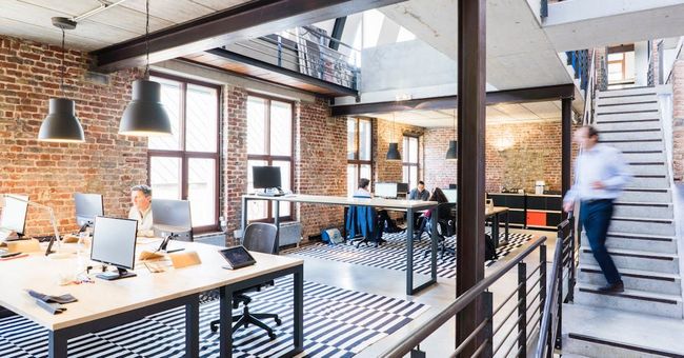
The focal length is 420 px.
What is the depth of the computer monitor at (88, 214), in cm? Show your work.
Endpoints: (83, 193), (83, 231)
True span ~ 35.2 cm
Span in the image = 231 - 193 = 38 px
Distance from the camera = focal length * true span / span in the image = 420 * 35.2 / 38 = 389.1 cm
